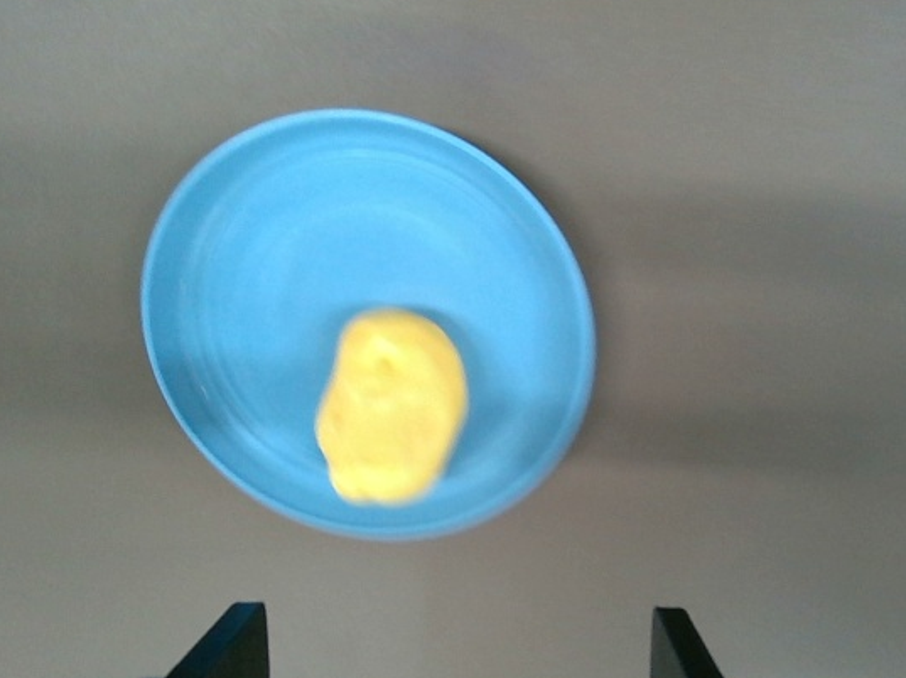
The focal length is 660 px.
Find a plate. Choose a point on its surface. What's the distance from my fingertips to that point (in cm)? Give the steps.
Where the fingertips would meet: at (465, 619), depth ≈ 16.4 cm
Plate: at (323, 218), depth ≈ 27.8 cm
Forward = object depth - fingertip depth = 27.8 - 16.4 = 11.4 cm
Right of the fingertips ≈ -6.8 cm
Down from the fingertips ≈ -13.0 cm
Straight-line distance = √(forward² + right² + down²) = √(11.4² + (-6.8)² + (-13.0)²) = 18.6 cm
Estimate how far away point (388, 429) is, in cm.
27.2
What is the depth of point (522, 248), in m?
0.27
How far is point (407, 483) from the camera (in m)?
0.29
